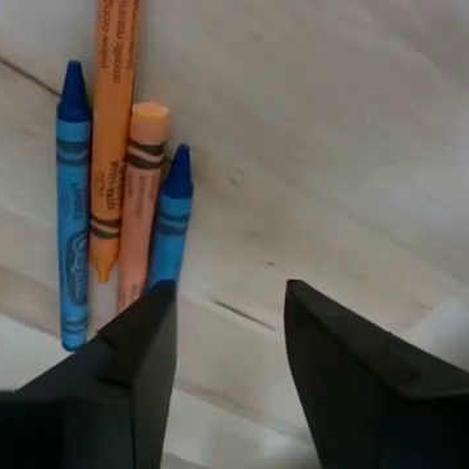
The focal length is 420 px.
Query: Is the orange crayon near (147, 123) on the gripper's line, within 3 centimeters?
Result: No
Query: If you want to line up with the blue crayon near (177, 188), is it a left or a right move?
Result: left
